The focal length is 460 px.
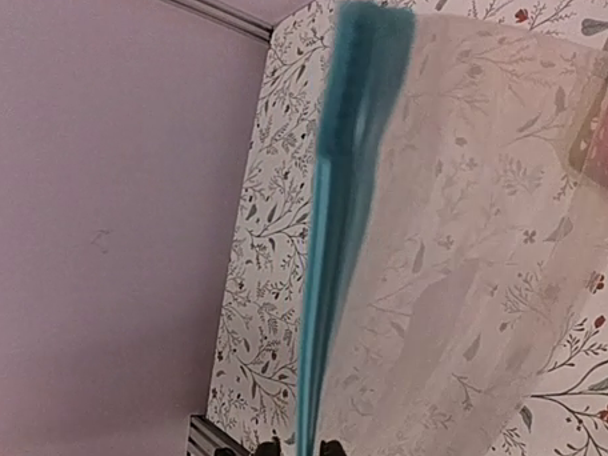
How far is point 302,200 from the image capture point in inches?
23.72

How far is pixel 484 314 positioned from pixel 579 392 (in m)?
0.11

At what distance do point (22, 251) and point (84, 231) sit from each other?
0.11 metres

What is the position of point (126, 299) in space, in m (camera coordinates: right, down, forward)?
(-0.286, 0.115, 0.689)

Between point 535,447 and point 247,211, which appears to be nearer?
point 535,447

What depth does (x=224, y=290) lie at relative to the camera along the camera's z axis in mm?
792

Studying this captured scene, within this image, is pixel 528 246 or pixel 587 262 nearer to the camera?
pixel 587 262

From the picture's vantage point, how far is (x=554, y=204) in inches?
12.66

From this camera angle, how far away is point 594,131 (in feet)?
0.78

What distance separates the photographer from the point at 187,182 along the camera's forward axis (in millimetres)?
756

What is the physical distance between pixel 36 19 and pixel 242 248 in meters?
0.51

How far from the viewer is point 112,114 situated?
0.68 metres

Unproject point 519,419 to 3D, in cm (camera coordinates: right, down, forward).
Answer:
(16.8, 14.8, 30.6)

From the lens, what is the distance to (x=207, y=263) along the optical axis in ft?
2.54

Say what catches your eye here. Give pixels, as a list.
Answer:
- zip-top bag (494,240)

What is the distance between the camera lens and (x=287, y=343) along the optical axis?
0.57m

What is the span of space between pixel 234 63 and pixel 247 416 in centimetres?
61.7

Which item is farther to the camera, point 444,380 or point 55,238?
point 55,238
